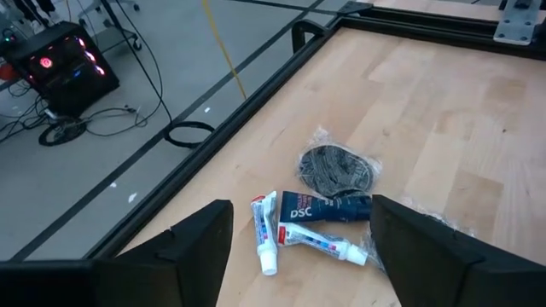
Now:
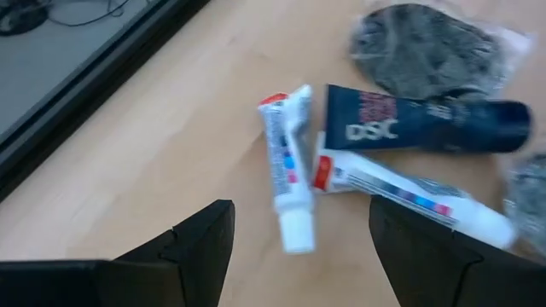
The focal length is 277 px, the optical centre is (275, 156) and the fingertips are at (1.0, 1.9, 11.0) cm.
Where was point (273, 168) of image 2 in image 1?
[257, 233]
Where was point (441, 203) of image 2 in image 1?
[332, 244]
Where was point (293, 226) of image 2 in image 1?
[265, 259]
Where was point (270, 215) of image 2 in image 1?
[256, 257]
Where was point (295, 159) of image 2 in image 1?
[267, 228]
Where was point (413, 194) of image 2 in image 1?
[319, 241]
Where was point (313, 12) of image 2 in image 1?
[279, 151]
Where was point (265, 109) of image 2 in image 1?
[253, 204]
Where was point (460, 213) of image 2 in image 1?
[340, 248]
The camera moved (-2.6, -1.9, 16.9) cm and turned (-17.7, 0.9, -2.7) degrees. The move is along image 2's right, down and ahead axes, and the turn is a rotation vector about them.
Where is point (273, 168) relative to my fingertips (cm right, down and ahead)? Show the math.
Same point in image 1: (257, 233)
Lens distortion: small
Without the rotation = (257, 233) rotated by (17.7, -0.9, 2.7) degrees = (252, 145)
Disparity in y = 145 - 168 = -23 px
Pixels from centre = 145 - 156 = -11 px
Depth = (focal length · move down - pixels from centre · move ahead) / disparity = (277 · (-1.9) - (-11) · 16.9) / (-23) = (-526.3 - (-185.9)) / (-23) = -340.4 / (-23) = 14.8 cm
Right of the camera = (x - centre x) · depth / focal length = (273 - 275) · 14.8 / 277 = -0.1 cm
Down from the camera = (y - centre y) · depth / focal length = (168 - 156) · 14.8 / 277 = 0.6 cm
From the fingertips = (right, down, depth) - fingertips = (-0.1, 0.6, 14.8) - (1.0, 1.9, 11.0) = (-1.1, -1.3, 3.8) cm
Would the fingertips close on that exact spot? no
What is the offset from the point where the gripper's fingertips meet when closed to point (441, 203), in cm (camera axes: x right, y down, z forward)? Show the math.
Same point in image 1: (332, 244)
Lens distortion: small
Without the rotation = (332, 244) rotated by (17.7, -0.9, 2.7) degrees = (323, 158)
Disparity in x = 323 - 441 = -118 px
Pixels from centre = 323 - 275 = 48 px
Depth = (focal length · move right - pixels from centre · move ahead) / disparity = (277 · (-2.6) - 48 · 16.9) / (-118) = (-720.2 - 811.2) / (-118) = -1531.4 / (-118) = 13.0 cm
Right of the camera = (x - centre x) · depth / focal length = (441 - 275) · 13.0 / 277 = 7.8 cm
Down from the camera = (y - centre y) · depth / focal length = (203 - 156) · 13.0 / 277 = 2.2 cm
From the fingertips = (right, down, depth) - fingertips = (7.8, 2.2, 13.0) - (1.0, 1.9, 11.0) = (6.8, 0.3, 2.0) cm
Would the fingertips close on that exact spot? no
